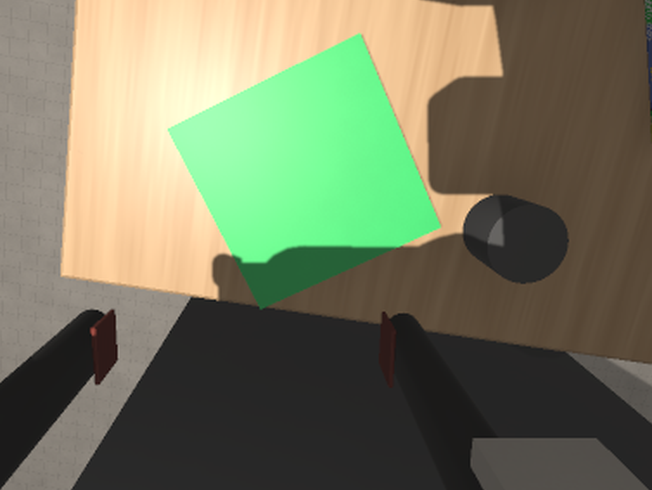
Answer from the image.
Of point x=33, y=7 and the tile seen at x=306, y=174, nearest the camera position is the tile seen at x=306, y=174.
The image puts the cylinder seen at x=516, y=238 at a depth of 0.220 metres.
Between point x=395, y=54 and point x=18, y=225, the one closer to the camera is point x=395, y=54.
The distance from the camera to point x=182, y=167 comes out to 0.237 metres.
